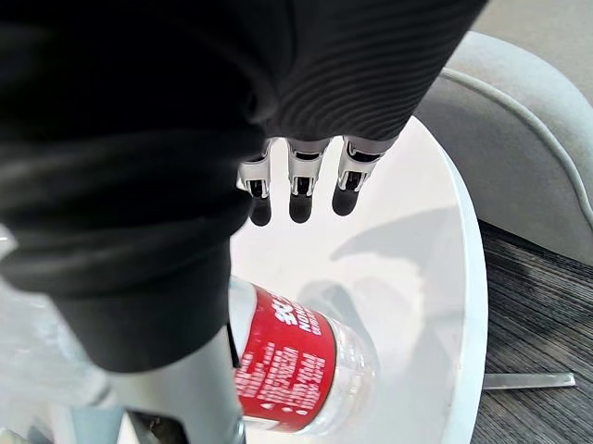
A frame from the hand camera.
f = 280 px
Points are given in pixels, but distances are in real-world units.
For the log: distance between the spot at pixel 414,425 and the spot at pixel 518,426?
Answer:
That's roughly 0.566 meters.
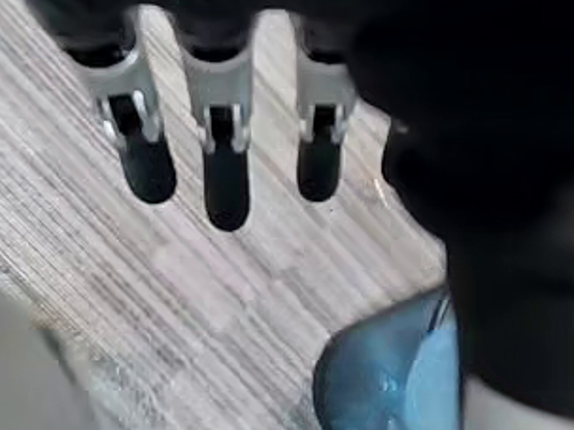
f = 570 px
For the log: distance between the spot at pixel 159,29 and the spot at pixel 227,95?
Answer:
That's roughly 0.578 meters.
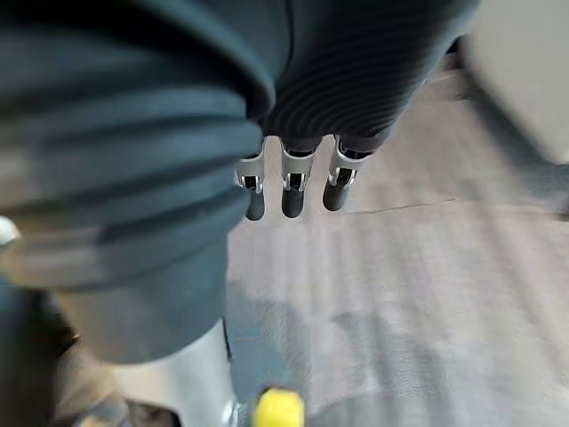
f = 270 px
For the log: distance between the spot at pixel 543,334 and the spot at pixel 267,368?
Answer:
That's roughly 0.461 meters.
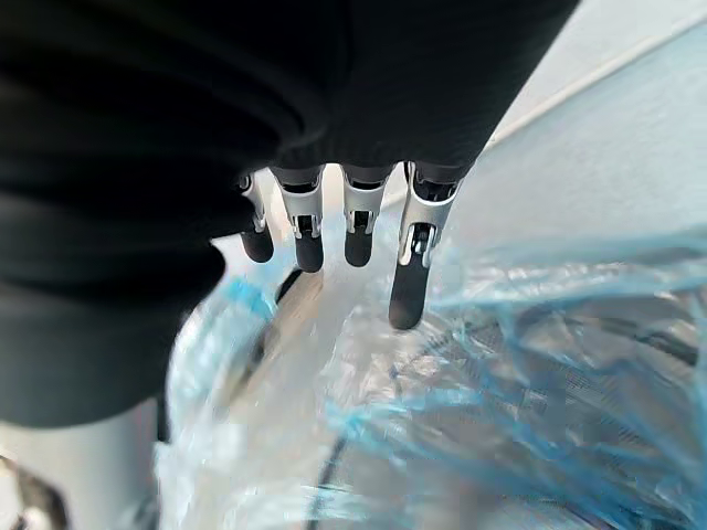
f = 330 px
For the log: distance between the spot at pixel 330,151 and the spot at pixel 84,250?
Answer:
That's roughly 0.055 meters.
